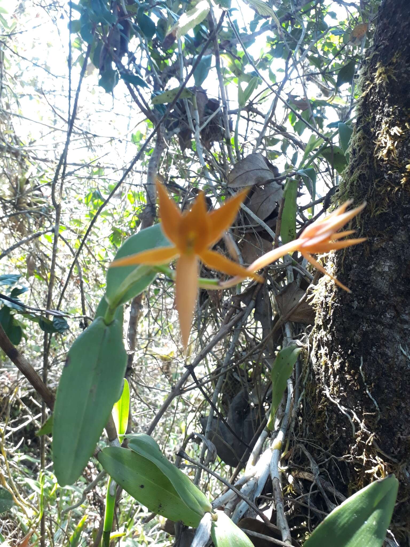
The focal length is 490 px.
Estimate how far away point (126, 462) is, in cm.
29.8
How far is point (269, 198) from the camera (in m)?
0.507
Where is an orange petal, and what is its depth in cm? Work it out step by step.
Position in the image: (186, 292)
Edges: (185, 348), (187, 255)
Size in the image = sqrt((187 - 185)**2 + (348 - 255)**2) = 93 px
Actual size ~ 3.9 cm
Depth = focal length * actual size / size in the image = 490 * 3.9 / 93 = 20.5 cm
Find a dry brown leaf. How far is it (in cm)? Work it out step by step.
Position in the image: (251, 172)
Edges: (228, 179), (272, 165)
Size in the image = sqrt((272 - 228)**2 + (179 - 165)**2) = 46 px
Actual size ~ 5.0 cm
Depth = focal length * actual size / size in the image = 490 * 5.0 / 46 = 53.3 cm
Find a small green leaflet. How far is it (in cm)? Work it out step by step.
Position in the image: (87, 396)
Edges: (60, 484), (113, 320)
Size in the image = sqrt((113 - 60)**2 + (484 - 320)**2) = 172 px
Actual size ~ 8.3 cm
Depth = focal length * actual size / size in the image = 490 * 8.3 / 172 = 23.6 cm
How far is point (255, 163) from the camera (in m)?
0.515
